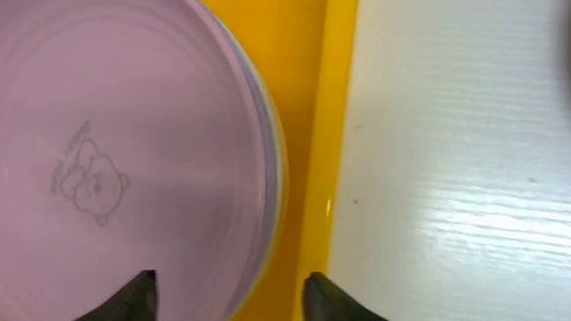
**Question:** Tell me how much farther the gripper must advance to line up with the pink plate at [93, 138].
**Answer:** The pink plate at [93, 138] lies ahead of the gripper tips, along the gripper axis, by 9.6 cm.

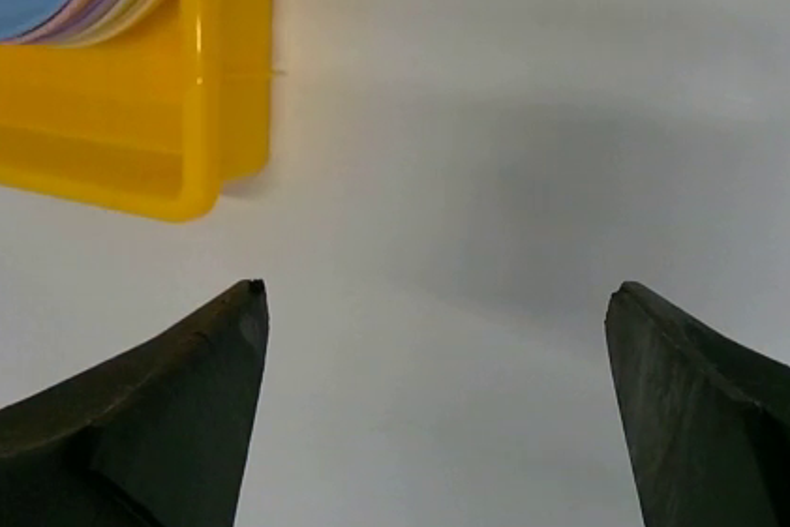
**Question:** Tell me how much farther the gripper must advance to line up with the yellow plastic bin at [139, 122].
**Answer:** The yellow plastic bin at [139, 122] lies ahead of the gripper tips, along the gripper axis, by 20.5 cm.

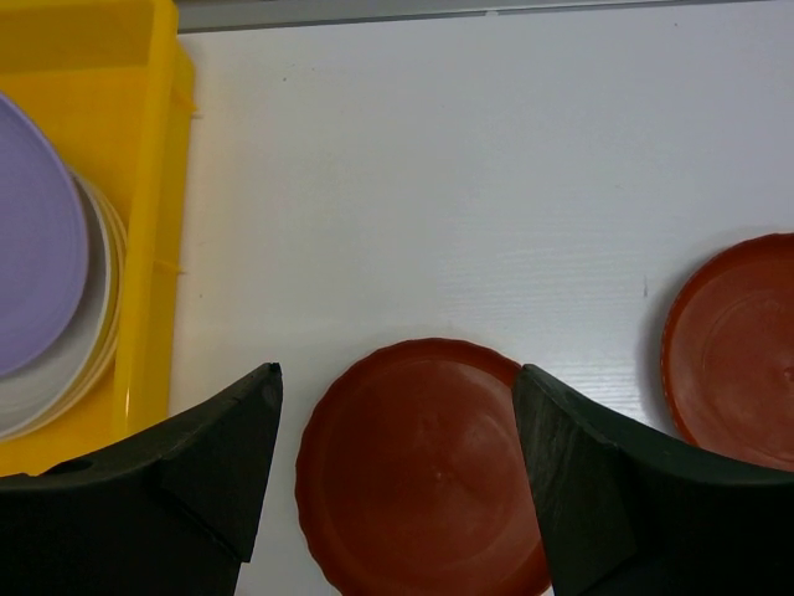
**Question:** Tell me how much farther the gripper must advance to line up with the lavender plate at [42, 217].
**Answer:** The lavender plate at [42, 217] lies ahead of the gripper tips, along the gripper axis, by 15.3 cm.

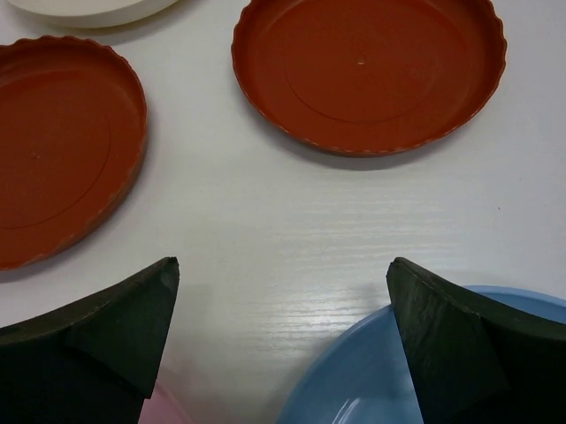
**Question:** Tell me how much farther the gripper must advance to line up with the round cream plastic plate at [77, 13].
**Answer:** The round cream plastic plate at [77, 13] lies ahead of the gripper tips, along the gripper axis, by 22.3 cm.

